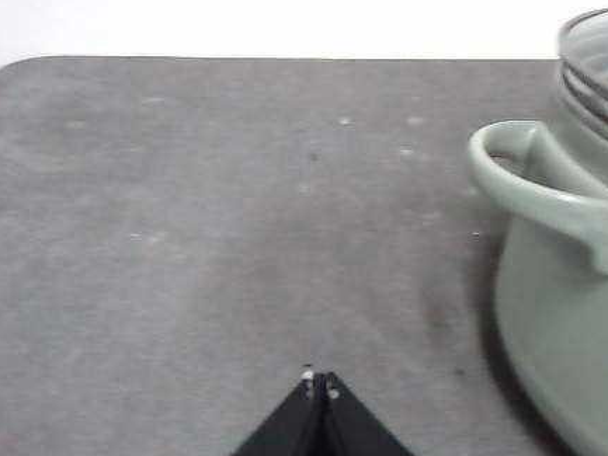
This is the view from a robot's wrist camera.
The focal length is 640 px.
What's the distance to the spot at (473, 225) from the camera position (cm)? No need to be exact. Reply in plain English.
Somewhere near 42 cm.

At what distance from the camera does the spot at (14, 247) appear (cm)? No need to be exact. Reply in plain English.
Roughly 40 cm from the viewpoint.

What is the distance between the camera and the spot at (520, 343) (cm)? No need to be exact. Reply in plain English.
Roughly 26 cm from the viewpoint.

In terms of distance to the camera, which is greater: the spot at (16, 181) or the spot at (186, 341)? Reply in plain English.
The spot at (16, 181), it's more distant.

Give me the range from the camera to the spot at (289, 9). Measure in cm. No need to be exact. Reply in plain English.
Its depth is about 73 cm.

